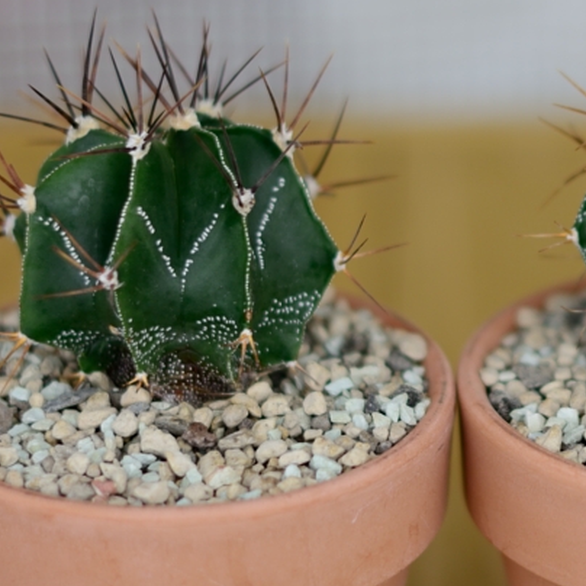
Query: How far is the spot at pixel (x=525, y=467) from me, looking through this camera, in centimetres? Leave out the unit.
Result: 32.8
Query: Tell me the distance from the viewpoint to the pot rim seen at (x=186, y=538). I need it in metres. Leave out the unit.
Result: 0.307
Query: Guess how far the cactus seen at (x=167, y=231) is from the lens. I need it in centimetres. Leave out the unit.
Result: 33.4
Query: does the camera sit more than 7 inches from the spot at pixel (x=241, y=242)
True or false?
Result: true
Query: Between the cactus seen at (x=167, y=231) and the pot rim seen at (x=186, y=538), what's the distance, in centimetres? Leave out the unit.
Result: 5.7
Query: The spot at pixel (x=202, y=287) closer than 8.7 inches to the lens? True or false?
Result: false
